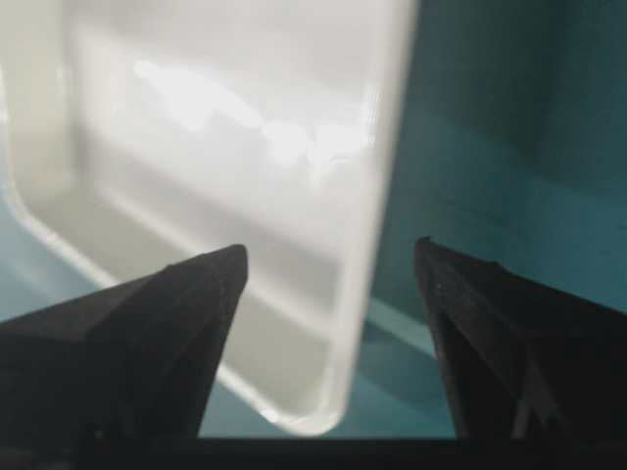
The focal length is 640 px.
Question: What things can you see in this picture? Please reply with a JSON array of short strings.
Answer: ["shallow white tray or box", "teal surface", "two dark gripper fingers"]

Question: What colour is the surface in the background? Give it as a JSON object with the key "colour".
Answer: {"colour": "teal"}

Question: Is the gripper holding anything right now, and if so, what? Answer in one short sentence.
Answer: The gripper is open and doesn't appear to be holding anything.

Question: If I'm looking through this camera, how far away is pixel (503, 86) (mm)?
Answer: It's 205 millimetres away.

Question: What's the camera depth reading for pixel (397, 387) (mm)?
Answer: 280 millimetres, roughly.

Question: In this picture, how far from the camera is the case at pixel (216, 127) (mm)?
Answer: About 306 millimetres.

